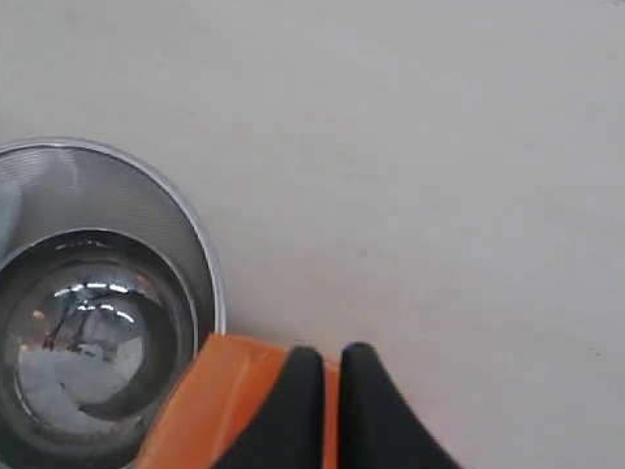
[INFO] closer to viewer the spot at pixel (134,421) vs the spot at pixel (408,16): the spot at pixel (134,421)
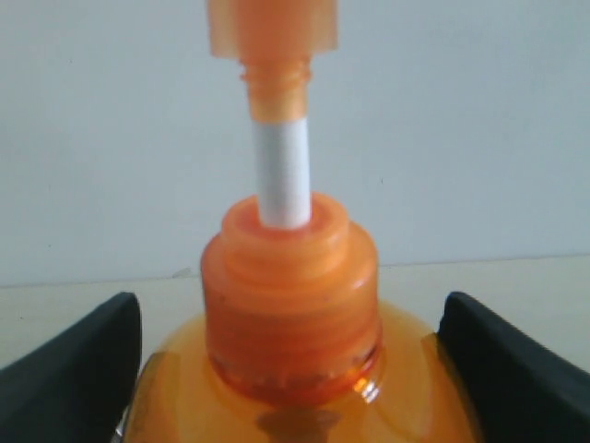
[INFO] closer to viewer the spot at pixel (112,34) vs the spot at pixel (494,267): the spot at pixel (112,34)
